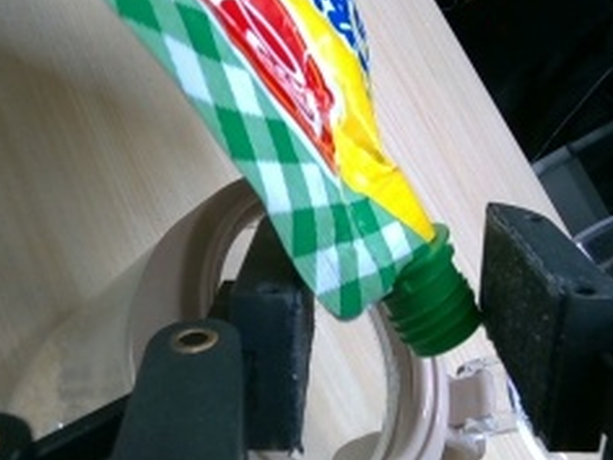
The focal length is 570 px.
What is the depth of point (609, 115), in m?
1.734
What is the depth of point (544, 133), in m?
1.964
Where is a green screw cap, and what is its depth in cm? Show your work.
Position in the image: (429, 300)
Endpoints: (413, 259), (448, 349)
Apparent size = √((448 - 413)² + (349 - 259)²) = 97 px
Real size ≈ 1.7 cm
Distance = focal length · real size / apparent size = 570 · 1.7 / 97 = 10.0 cm
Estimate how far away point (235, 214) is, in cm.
9.4
